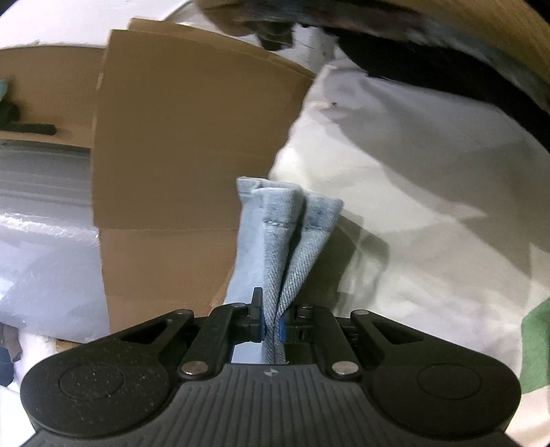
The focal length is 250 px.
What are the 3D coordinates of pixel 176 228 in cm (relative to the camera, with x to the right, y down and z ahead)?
(-12.7, -1.0, 33.1)

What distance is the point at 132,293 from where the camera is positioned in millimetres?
440

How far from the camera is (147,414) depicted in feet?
0.126

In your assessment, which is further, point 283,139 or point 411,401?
point 283,139

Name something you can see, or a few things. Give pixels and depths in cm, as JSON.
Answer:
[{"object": "sheet", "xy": [430, 206], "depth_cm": 11.2}]

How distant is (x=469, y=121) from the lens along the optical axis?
0.087 m

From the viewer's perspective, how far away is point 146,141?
224 mm

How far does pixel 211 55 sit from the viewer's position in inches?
6.93

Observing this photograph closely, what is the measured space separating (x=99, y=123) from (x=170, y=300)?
372 mm

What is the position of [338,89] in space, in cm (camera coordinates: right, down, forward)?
(5.2, -11.4, 17.5)

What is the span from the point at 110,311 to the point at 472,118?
2.113ft

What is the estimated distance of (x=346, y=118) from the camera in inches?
6.62

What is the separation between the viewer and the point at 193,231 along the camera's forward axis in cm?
34.2

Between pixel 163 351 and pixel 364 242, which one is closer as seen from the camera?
pixel 163 351

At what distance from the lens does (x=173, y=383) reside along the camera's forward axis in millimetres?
50

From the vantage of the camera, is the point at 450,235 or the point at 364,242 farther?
the point at 364,242

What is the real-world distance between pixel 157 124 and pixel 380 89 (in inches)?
7.67

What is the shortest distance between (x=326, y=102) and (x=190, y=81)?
0.119 metres
